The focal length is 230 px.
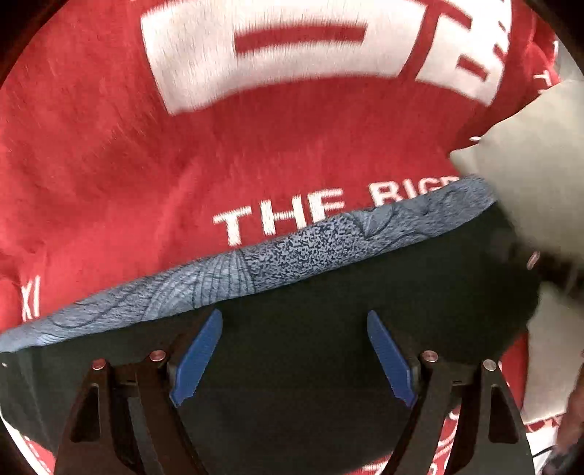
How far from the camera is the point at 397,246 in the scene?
5.39 inches

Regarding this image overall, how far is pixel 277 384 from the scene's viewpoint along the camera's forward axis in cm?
10.5

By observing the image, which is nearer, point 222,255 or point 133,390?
point 133,390

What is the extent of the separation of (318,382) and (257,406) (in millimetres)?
37

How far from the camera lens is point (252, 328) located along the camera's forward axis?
0.123 m

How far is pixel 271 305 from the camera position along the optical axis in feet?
0.425

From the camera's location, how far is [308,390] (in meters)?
0.101

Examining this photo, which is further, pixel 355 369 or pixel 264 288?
pixel 264 288

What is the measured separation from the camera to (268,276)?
13.3 centimetres

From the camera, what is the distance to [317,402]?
0.098 metres

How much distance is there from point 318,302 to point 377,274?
4.1 centimetres

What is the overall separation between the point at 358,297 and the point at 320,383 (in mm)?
54

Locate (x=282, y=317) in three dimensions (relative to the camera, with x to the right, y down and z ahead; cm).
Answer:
(-0.6, 4.0, 12.5)

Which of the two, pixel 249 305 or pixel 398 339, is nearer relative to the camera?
pixel 398 339

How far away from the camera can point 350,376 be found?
0.103m

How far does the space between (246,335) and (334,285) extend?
0.060m

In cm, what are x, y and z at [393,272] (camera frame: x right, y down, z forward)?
(6.3, 1.5, 13.1)

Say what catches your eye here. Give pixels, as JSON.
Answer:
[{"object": "blue patterned waistband", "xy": [285, 256]}, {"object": "pale cushion", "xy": [540, 164]}, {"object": "red blanket", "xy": [146, 164]}]
